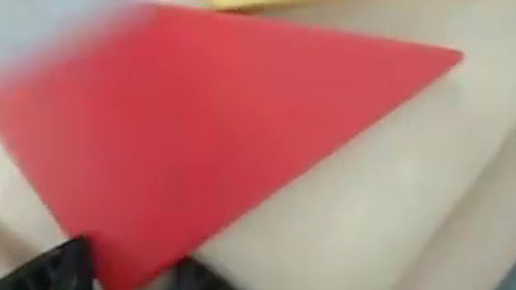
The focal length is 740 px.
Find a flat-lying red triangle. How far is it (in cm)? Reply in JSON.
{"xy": [167, 122], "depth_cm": 11.8}
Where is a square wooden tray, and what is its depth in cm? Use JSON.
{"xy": [379, 253], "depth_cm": 12.3}
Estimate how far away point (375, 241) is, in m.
0.12
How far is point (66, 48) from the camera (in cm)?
11.9
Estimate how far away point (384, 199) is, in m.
0.12
